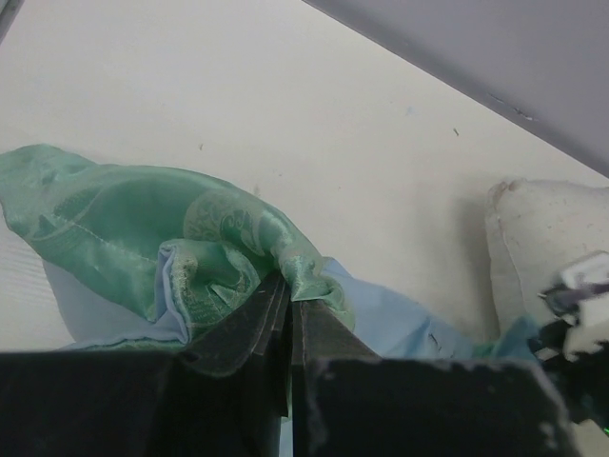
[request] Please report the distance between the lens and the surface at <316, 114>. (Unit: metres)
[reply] About 0.501 m
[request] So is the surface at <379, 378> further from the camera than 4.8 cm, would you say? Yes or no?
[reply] No
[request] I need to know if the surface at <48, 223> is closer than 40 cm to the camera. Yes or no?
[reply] Yes
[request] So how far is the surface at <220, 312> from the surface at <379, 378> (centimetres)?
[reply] About 13.7 cm
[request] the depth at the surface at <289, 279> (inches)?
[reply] About 4.9 in
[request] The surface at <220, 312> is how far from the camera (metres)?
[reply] About 0.162 m
